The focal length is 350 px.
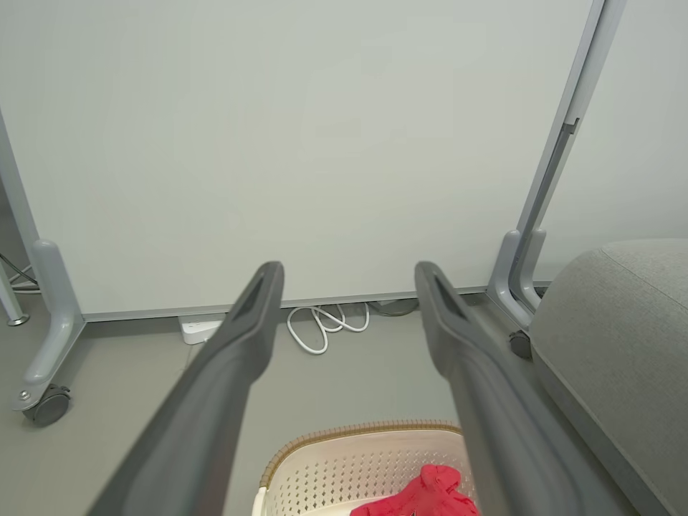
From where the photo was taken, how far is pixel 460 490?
43.2 cm

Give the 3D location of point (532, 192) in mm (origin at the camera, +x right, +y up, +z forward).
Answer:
(424, 148, 763)

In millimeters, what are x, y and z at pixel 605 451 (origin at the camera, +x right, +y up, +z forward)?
(393, -294, 504)

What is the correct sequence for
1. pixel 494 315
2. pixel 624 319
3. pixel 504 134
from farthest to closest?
pixel 494 315 > pixel 504 134 > pixel 624 319

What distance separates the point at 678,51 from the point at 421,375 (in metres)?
0.858

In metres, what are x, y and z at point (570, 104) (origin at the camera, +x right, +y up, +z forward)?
(0.461, 0.314, 0.673)

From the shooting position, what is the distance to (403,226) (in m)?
0.739

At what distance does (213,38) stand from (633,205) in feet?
3.324

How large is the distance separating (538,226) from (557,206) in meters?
0.063

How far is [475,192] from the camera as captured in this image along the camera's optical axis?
2.394 ft

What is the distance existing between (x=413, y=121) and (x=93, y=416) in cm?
75.2

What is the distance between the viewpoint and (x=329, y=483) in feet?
1.542

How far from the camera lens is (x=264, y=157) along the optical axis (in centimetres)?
60.8

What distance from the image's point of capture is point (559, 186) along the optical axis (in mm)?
774

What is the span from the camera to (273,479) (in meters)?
0.395

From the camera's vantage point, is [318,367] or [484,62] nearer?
[484,62]

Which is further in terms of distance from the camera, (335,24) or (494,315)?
(494,315)

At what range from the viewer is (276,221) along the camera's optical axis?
675 mm

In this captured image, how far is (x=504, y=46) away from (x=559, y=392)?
2.026ft

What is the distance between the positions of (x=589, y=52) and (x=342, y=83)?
48.7cm

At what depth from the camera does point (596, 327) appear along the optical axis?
51.3 centimetres

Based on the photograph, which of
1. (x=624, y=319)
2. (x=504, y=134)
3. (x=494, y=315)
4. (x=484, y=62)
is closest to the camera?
(x=624, y=319)
